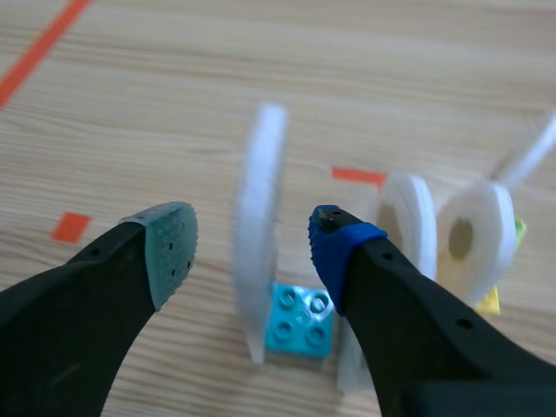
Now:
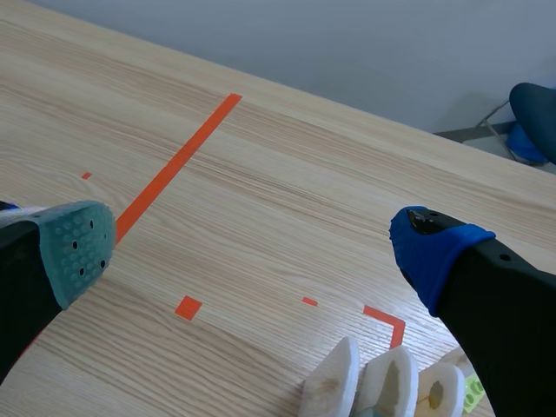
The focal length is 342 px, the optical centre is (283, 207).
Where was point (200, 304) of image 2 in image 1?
[88, 218]
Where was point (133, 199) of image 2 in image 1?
out of view
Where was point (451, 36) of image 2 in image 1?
out of view
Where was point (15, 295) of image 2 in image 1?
on the gripper
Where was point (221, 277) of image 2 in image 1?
[116, 177]
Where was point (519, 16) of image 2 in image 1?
out of view
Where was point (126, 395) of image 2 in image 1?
out of view
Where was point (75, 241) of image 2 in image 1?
on the gripper
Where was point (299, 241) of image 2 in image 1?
[224, 109]
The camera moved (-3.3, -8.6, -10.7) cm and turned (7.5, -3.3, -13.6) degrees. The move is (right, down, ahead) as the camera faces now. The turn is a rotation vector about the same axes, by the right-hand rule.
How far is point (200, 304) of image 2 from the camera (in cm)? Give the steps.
Same point in image 1: (88, 218)
Lens distortion: small
Without the rotation = (88, 218) rotated by (-7.5, 3.3, 13.6) degrees = (110, 219)
Parallax in x = 110 − 200 = -90 px
Pixels from centre = 110 − 283 = -173 px
Depth = (focal length × move right − pixels from centre × move ahead) ÷ parallax = (342 × (-3.3) − (-173) × (-10.7)) ÷ (-90) = (-1128.6 − 1851.1) ÷ (-90) = -2979.7 ÷ (-90) = 33.1 cm
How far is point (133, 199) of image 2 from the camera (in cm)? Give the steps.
Same point in image 1: out of view, so can't triangulate
Estimated depth ≈ 39.4 cm
